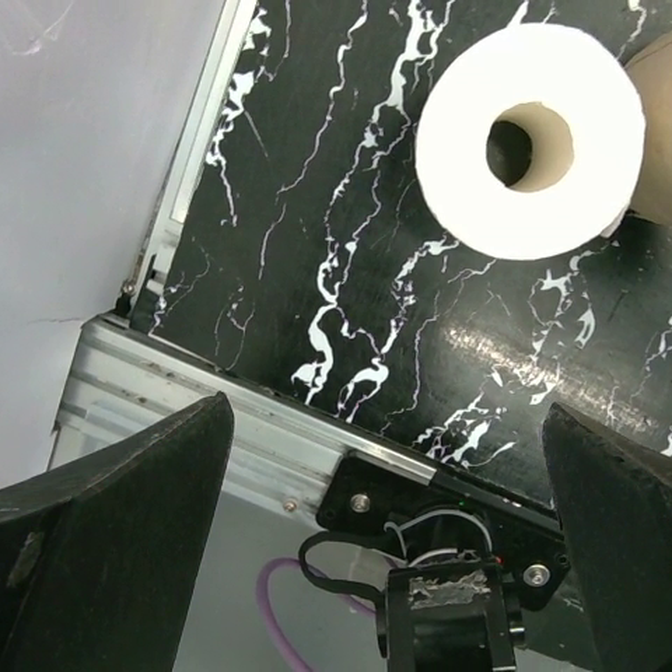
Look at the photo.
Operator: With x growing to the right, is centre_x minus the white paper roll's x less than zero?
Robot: yes
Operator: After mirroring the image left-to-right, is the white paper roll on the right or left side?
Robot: left
